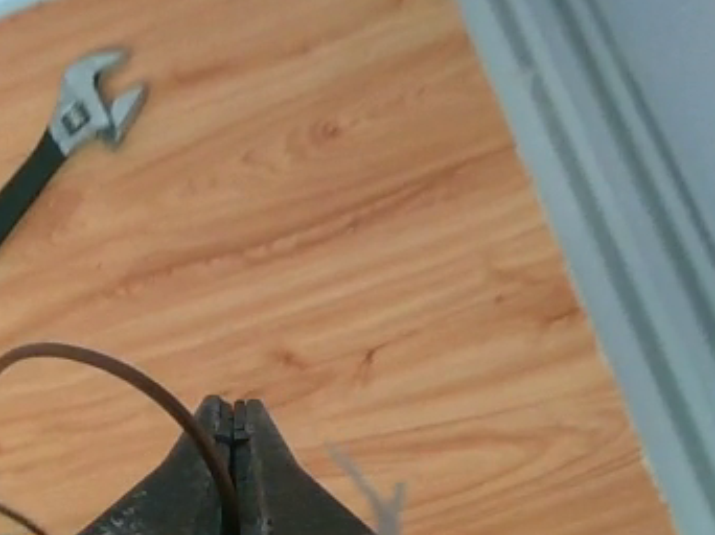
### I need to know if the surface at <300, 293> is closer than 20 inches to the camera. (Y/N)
Y

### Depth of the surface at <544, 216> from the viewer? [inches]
Approximately 16.2 inches

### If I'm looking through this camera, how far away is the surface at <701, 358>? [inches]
Approximately 15.8 inches

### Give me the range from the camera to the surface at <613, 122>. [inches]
Approximately 17.7 inches

